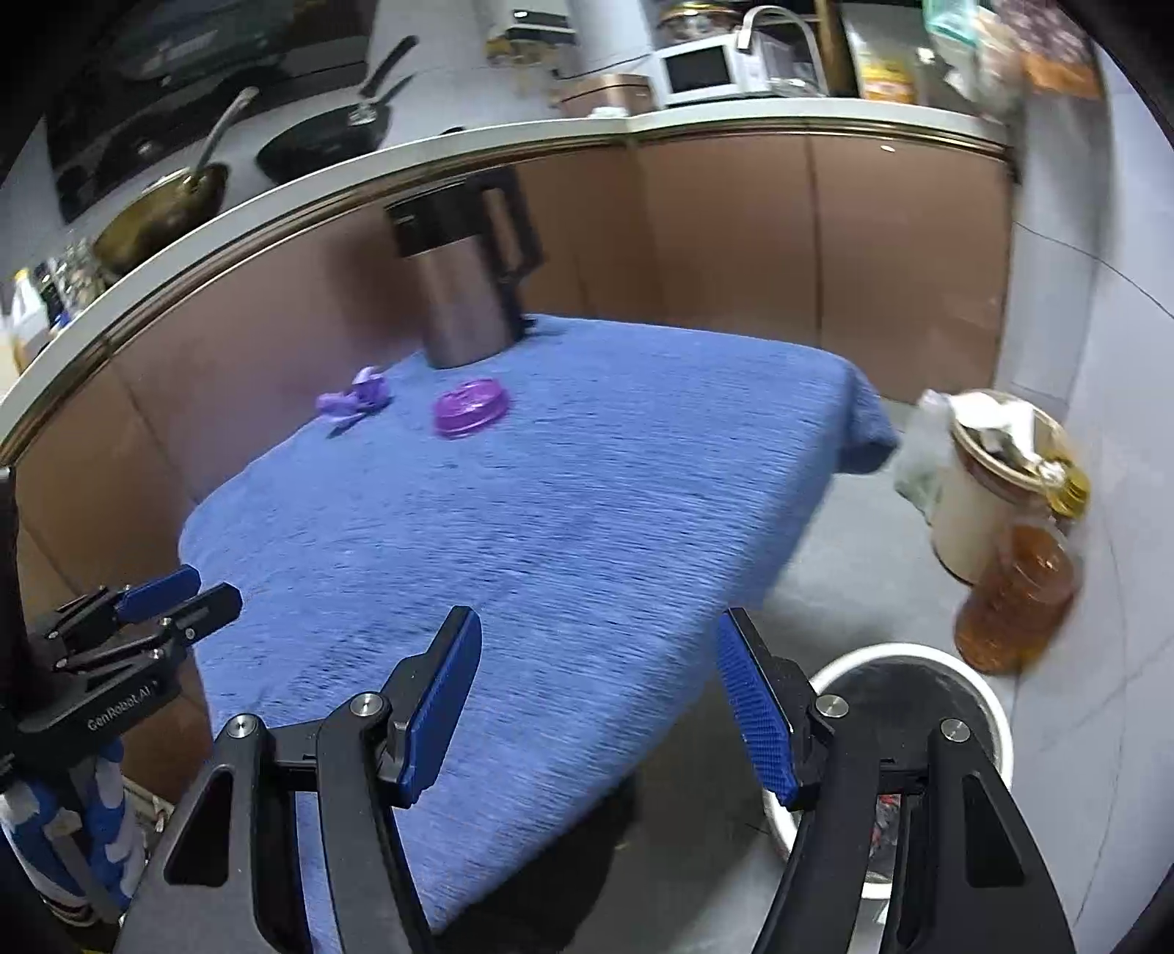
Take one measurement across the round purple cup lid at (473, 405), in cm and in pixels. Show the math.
Actual size ≈ 7.3 cm
Opposite edges: (435, 424), (505, 390)
Size in the image = sqrt((505 - 435)^2 + (424 - 390)^2) = 78 px
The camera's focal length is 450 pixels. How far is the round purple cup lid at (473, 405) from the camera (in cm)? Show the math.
Distance = focal length * actual size / size in the image = 450 * 7.3 / 78 = 42.1 cm
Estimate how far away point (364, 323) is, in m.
0.585
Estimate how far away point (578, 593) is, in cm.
23.7
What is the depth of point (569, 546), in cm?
26.6
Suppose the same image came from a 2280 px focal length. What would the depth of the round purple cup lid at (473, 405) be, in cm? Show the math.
Distance = focal length * actual size / size in the image = 2280 * 7.3 / 78 = 213.4 cm
